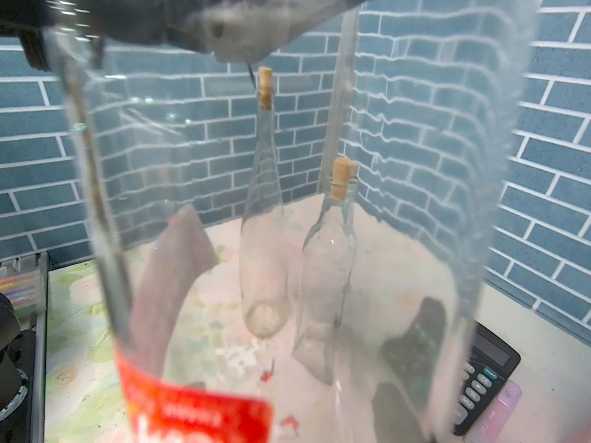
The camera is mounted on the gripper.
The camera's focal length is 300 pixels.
Is the red label leftwards compared to the claw? -> Yes
